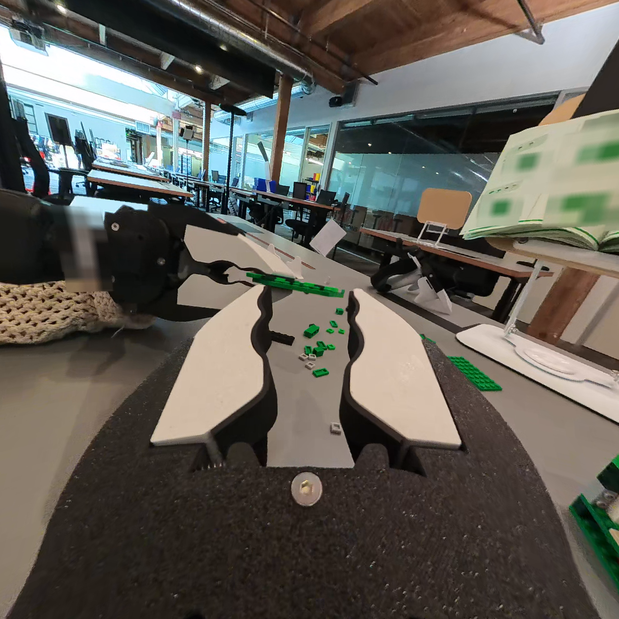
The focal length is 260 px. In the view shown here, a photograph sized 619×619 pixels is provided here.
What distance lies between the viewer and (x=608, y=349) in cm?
267.5

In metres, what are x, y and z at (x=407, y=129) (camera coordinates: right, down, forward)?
(1.589, -2.899, 4.189)

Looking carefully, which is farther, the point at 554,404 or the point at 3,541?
the point at 554,404

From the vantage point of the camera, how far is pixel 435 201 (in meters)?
1.813

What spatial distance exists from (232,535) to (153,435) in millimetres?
31

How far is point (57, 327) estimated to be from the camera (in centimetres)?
22.4

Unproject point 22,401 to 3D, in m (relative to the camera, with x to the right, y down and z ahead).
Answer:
(-0.195, 0.063, 0.176)

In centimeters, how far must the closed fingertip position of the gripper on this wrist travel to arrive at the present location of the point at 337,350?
19.0

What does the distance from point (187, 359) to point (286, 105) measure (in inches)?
226.39

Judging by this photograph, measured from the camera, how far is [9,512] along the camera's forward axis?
124 millimetres

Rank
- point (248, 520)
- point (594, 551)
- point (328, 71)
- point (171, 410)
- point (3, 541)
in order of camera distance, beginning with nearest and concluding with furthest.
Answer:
point (248, 520) < point (171, 410) < point (3, 541) < point (594, 551) < point (328, 71)

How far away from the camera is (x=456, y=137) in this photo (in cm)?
365.2

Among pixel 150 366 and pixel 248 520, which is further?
pixel 150 366

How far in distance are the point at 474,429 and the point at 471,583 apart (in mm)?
32

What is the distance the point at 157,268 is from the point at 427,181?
4730 mm

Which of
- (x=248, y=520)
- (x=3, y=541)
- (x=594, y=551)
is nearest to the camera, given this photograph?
(x=248, y=520)

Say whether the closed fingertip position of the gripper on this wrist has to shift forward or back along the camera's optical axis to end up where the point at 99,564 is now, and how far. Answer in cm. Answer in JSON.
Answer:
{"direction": "back", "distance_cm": 10.3}

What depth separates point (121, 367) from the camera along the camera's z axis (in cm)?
22.3

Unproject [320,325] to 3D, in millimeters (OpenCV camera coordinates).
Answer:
(16, 23, 372)

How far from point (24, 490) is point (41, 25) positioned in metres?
7.957

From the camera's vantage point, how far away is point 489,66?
318.9cm

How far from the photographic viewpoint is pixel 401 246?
55.2cm

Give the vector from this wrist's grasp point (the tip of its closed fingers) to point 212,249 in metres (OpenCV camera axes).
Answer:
(-0.076, -0.037, 0.059)

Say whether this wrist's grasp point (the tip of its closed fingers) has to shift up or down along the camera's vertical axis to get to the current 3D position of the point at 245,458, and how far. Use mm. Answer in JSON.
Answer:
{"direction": "down", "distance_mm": 42}

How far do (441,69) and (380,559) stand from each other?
5238 mm

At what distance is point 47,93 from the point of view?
188.63 inches

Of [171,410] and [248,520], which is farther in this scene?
[171,410]
